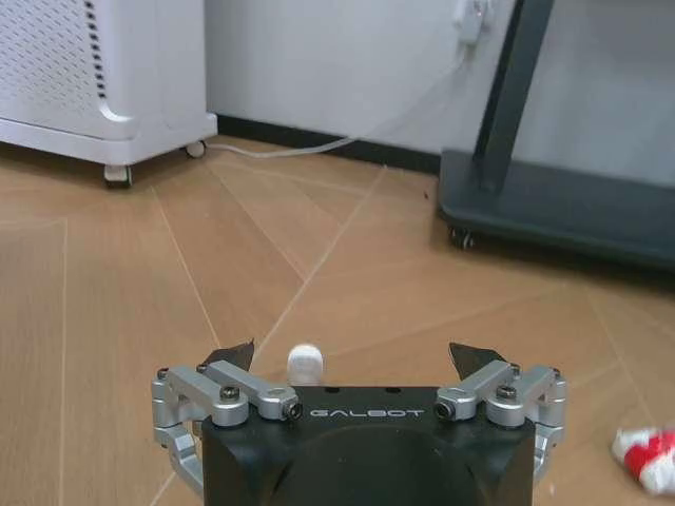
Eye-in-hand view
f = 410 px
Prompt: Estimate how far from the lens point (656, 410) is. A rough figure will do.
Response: 17 inches

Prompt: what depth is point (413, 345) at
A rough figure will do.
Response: 19 inches

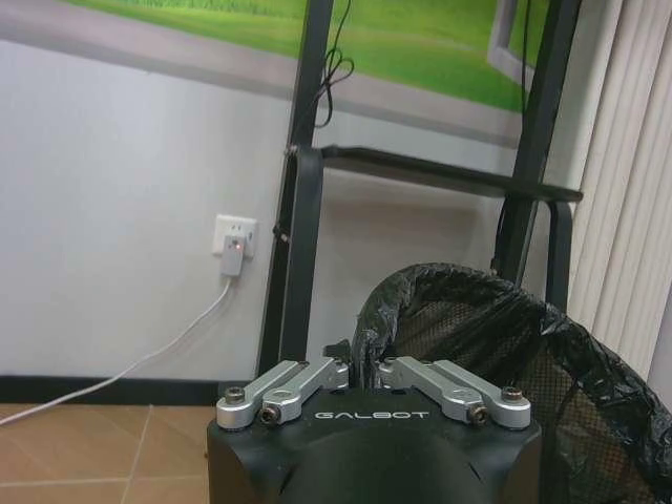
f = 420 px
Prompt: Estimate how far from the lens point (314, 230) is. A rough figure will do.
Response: 25 inches

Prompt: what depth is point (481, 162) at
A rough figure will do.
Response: 40 inches

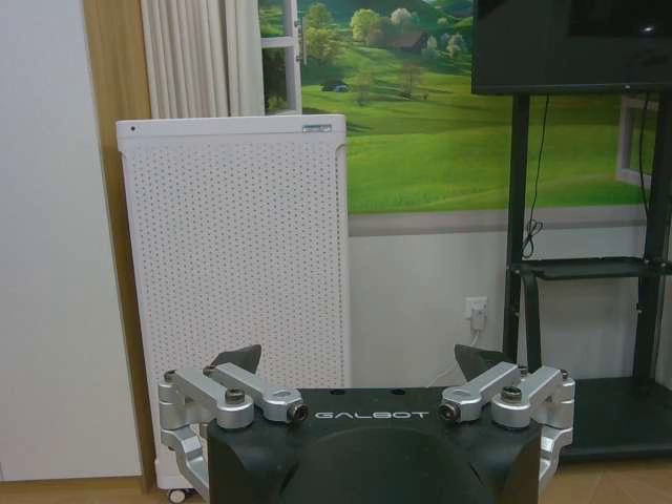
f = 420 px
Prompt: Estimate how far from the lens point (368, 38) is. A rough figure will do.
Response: 57 inches

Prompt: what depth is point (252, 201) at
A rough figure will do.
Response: 41 inches

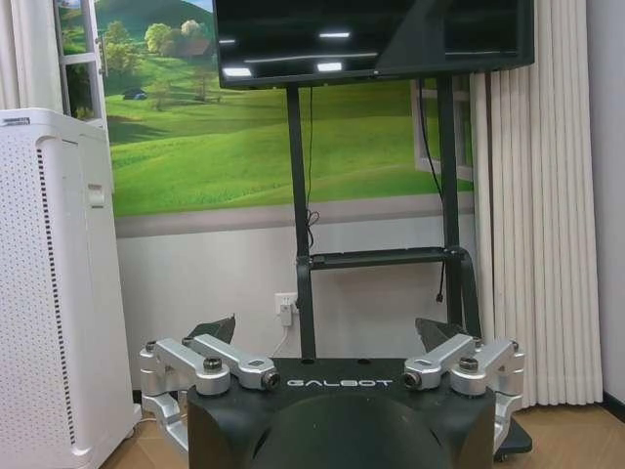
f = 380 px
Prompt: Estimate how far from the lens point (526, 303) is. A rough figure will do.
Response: 51 inches

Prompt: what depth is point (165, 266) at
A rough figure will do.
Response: 60 inches

